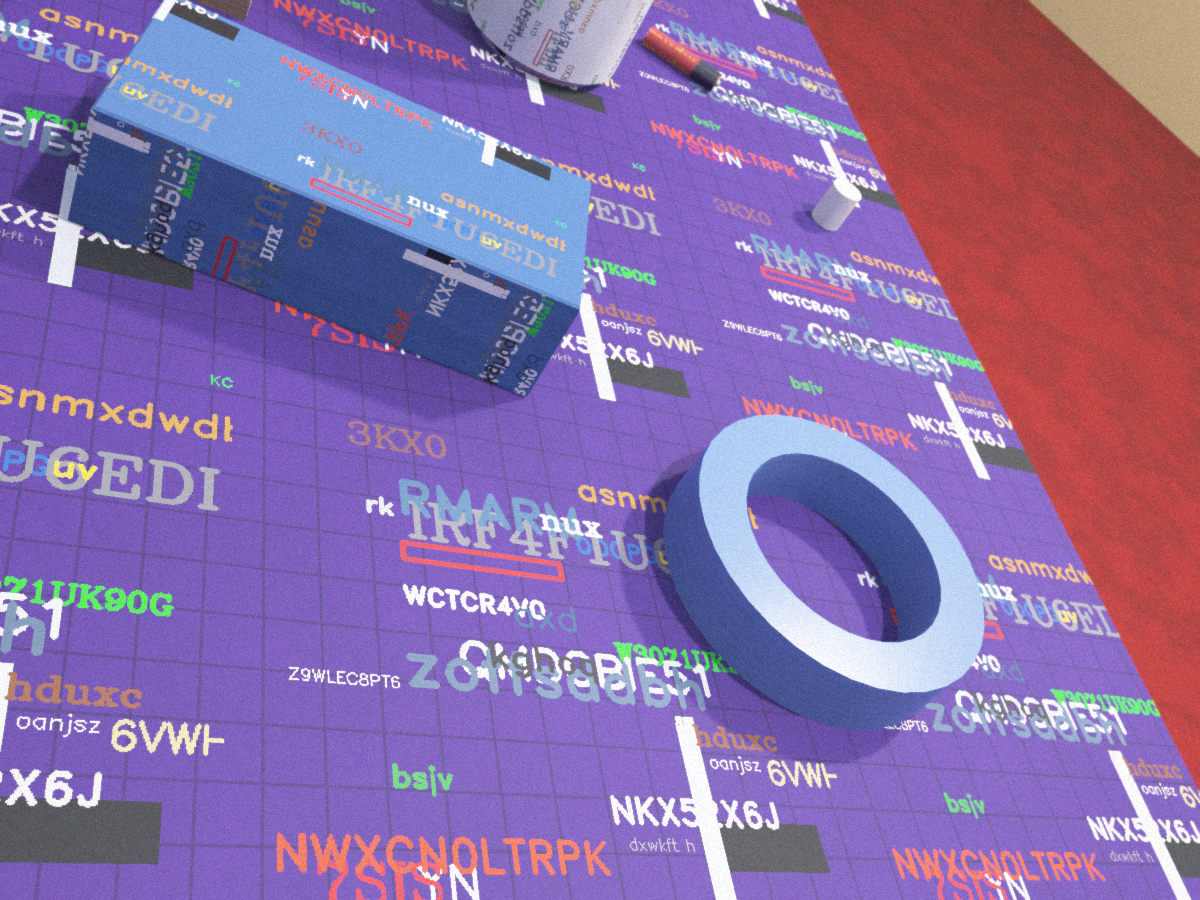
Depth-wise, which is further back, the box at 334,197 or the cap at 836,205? It's the cap.
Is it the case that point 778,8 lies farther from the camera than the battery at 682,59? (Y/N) Y
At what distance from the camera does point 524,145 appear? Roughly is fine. 51 centimeters, roughly.
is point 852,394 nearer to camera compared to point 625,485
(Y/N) N
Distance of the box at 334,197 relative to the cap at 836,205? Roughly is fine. Looks like 30 centimeters.
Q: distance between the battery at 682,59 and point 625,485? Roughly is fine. Straight line: 31 centimeters.
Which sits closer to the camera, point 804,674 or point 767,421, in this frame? Point 804,674 is the nearer one.
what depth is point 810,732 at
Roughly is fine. Maybe 37 centimeters.
